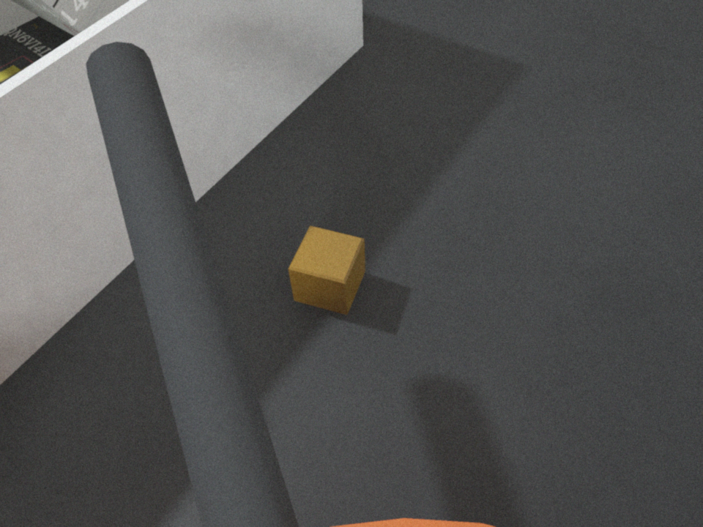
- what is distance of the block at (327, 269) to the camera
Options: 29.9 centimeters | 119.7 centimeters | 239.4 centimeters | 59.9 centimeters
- 29.9 centimeters
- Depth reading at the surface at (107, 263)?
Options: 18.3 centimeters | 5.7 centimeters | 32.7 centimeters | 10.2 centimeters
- 32.7 centimeters
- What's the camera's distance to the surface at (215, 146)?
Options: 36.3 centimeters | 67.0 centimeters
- 36.3 centimeters
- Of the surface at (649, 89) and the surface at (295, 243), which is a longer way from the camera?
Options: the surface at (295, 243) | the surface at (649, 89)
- the surface at (649, 89)
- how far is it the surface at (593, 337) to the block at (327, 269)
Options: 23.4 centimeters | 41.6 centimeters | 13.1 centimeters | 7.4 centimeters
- 13.1 centimeters
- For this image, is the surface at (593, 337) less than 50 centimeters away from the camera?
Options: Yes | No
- Yes
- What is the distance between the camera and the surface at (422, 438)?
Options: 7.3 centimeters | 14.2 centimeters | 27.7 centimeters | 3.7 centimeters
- 27.7 centimeters
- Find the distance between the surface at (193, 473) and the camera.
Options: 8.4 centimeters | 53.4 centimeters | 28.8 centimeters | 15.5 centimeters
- 15.5 centimeters
